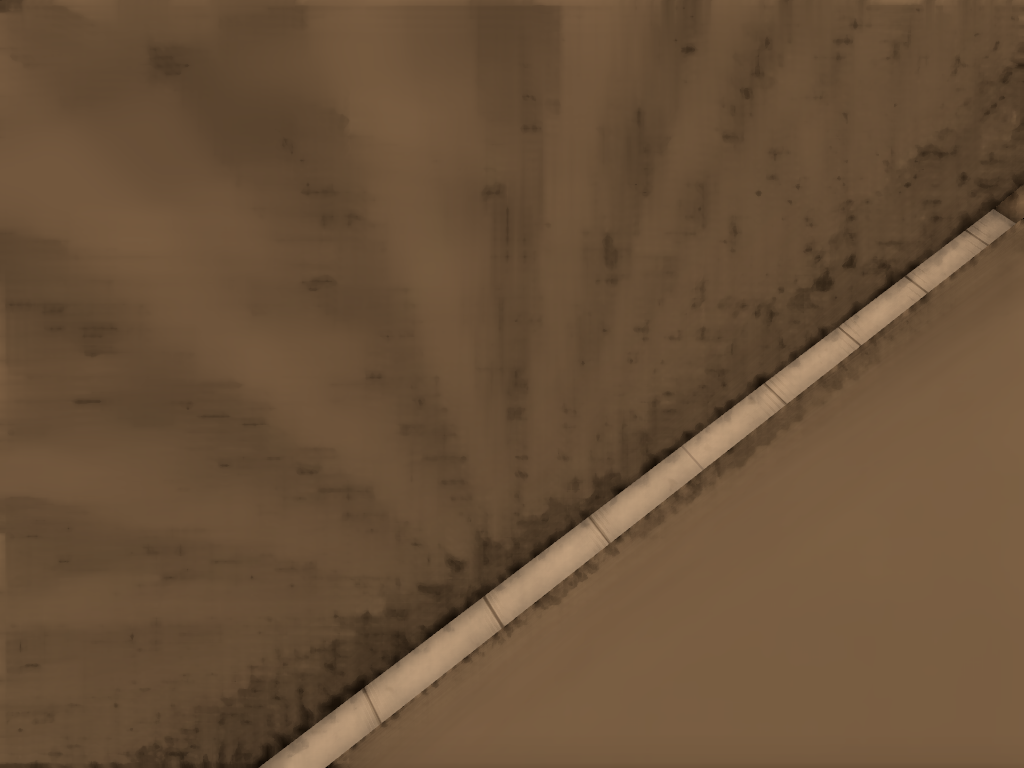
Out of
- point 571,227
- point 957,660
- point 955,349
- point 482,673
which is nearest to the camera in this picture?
point 957,660

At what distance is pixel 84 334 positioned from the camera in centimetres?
6.4

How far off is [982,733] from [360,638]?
49.3cm

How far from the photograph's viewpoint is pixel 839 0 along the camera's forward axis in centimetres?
11.0

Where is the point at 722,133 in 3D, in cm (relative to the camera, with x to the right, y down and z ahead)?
(5.6, -6.6, 12.5)

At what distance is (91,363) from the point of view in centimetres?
6.8

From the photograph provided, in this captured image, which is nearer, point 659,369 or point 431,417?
point 431,417

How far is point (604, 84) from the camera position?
3.38 inches

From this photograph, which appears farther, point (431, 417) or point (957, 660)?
point (431, 417)

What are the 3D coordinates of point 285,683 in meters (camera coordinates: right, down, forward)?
(-0.181, 0.240, 0.379)

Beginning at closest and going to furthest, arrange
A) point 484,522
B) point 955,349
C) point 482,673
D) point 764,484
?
point 955,349
point 764,484
point 482,673
point 484,522

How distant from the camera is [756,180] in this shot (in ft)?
0.536

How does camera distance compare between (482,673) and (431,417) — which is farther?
(482,673)

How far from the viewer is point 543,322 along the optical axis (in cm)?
14.8

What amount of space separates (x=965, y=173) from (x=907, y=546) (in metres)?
0.637

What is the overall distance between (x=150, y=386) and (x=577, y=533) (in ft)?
3.882

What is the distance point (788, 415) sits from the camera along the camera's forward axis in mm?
559

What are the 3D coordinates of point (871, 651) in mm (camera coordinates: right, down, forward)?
(29, 22, 38)

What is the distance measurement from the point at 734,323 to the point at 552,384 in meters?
0.211

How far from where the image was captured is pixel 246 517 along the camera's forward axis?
13.0 cm

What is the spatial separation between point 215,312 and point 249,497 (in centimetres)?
6.7

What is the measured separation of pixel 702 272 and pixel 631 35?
0.141m

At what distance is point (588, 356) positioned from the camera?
0.201 m
